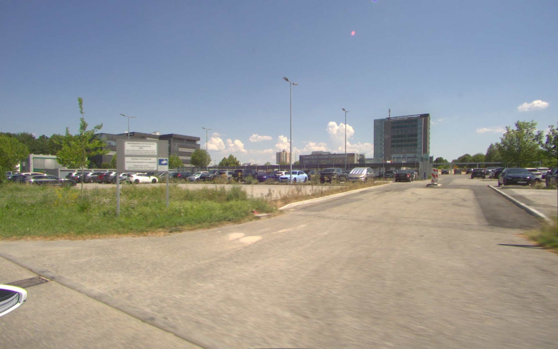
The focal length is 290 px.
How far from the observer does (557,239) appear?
5482 millimetres

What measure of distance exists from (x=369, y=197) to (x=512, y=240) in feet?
31.0

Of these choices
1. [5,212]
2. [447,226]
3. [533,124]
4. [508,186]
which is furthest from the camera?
[533,124]

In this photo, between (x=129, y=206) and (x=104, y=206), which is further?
(x=104, y=206)

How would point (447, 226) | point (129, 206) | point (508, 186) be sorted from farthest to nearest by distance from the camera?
point (508, 186) → point (129, 206) → point (447, 226)

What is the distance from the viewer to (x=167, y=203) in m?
9.32

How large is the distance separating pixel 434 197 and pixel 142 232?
1355 centimetres

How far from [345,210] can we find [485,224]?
418 centimetres

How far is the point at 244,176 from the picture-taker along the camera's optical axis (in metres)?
31.8

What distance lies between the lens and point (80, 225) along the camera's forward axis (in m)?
7.50

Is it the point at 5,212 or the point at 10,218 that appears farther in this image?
the point at 5,212

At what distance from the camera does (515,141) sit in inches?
1720

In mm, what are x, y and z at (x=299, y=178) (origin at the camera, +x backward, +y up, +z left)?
(-31691, 158, -2206)

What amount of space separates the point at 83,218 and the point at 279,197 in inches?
349

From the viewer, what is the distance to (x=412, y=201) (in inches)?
512

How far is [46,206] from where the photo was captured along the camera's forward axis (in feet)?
38.1

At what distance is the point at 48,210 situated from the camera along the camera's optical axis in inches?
425

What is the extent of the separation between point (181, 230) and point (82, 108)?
9102 millimetres

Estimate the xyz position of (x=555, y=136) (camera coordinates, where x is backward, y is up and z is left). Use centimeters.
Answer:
(-4245, 622, -4114)

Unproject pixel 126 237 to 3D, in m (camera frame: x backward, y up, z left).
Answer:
(-7.23, -1.40, 3.87)

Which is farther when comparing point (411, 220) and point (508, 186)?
point (508, 186)

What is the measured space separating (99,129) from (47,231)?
7.13m

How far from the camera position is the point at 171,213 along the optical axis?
8.70 meters
